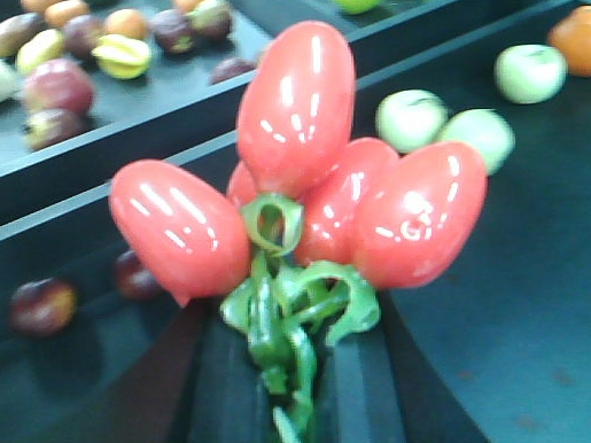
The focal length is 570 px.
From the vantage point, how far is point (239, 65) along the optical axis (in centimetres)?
83.5

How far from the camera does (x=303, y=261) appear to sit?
0.117 meters

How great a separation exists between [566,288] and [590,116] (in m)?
0.308

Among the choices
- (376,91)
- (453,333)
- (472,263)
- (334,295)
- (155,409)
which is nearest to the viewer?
(155,409)

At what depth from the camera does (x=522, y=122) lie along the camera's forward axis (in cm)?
76.5

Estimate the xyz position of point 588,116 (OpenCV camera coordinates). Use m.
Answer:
(0.390, -0.141, 0.756)

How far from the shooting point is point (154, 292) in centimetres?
58.8

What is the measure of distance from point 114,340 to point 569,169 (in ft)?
1.822

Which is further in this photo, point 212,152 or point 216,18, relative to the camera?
point 216,18

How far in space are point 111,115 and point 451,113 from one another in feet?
1.709

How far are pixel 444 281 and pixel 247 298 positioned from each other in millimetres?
506

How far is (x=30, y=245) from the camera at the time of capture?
633mm

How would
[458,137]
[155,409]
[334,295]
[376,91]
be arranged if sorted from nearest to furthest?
[155,409], [334,295], [458,137], [376,91]

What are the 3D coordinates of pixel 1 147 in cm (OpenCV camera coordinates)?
(-44.3, -11.2, 85.4)

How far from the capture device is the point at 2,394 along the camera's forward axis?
1.824ft

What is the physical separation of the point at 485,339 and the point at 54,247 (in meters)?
0.470

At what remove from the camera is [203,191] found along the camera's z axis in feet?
0.381

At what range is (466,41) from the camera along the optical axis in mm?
803

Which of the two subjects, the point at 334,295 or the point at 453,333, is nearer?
the point at 334,295

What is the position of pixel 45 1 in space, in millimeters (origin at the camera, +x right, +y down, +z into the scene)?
(-517, -455, 1148)

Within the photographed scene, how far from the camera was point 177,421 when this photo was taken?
0.084 meters

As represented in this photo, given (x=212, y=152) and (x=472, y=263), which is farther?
(x=212, y=152)

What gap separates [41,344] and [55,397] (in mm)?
69
